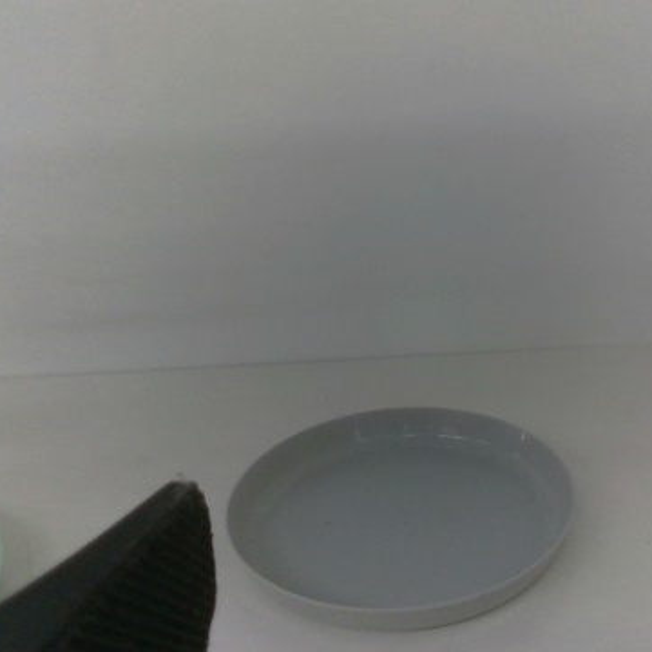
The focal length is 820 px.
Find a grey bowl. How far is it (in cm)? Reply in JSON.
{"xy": [404, 515], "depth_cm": 45.7}
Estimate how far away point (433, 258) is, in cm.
63.9
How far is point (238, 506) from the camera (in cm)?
44.5
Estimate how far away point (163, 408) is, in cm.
59.9
